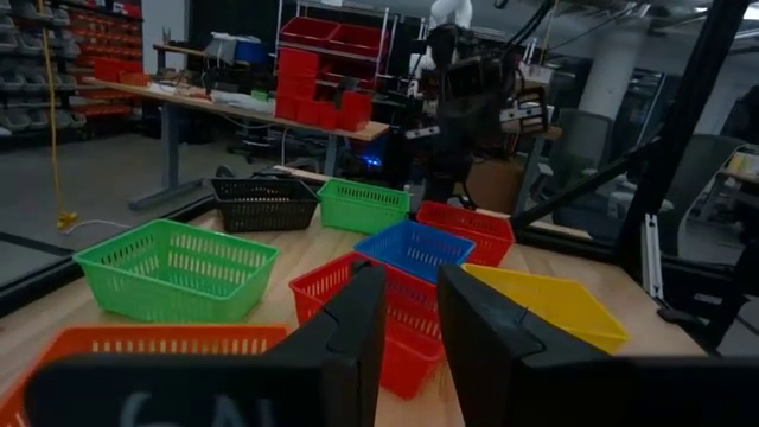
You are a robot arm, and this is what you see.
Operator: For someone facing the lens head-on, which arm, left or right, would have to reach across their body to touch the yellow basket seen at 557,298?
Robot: Right
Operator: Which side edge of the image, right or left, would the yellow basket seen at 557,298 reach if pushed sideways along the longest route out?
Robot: Left
